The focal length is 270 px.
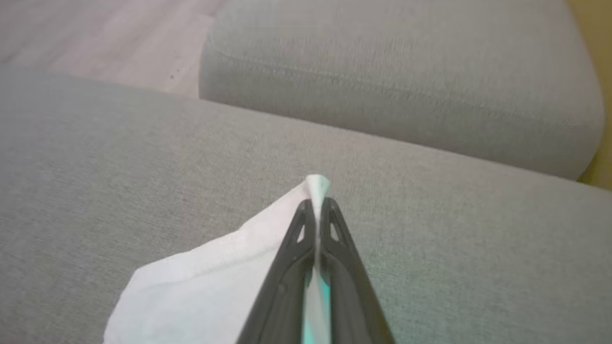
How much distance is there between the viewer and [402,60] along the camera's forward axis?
0.32m

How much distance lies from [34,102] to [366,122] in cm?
34.2

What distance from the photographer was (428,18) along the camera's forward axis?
0.34 metres

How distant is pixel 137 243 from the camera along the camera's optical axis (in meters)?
0.16

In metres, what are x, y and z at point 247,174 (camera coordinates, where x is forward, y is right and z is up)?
(0.201, -0.043, -0.002)

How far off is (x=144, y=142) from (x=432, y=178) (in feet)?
0.76

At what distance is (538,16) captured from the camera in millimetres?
369

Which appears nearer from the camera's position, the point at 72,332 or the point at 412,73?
the point at 72,332

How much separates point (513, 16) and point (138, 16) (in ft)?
3.91

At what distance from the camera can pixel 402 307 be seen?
146mm

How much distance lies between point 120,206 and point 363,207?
0.537ft

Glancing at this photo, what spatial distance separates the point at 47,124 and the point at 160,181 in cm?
13.3

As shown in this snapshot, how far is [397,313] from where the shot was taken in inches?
5.65

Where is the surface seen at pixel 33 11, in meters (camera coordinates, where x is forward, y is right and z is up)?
(1.070, -1.099, 0.651)

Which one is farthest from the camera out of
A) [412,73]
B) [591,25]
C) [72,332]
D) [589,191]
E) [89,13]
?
[89,13]

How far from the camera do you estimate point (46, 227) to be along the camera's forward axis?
0.557ft

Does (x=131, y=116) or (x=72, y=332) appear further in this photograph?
(x=131, y=116)

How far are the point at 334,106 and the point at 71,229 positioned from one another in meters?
0.28

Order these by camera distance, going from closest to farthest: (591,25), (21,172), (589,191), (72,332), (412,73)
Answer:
(72,332) < (21,172) < (589,191) < (412,73) < (591,25)

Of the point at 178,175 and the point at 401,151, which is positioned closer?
the point at 178,175

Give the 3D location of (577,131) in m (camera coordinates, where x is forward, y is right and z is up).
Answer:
(0.301, 0.324, 0.049)

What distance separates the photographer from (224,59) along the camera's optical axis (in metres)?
0.35

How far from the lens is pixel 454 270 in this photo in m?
0.16
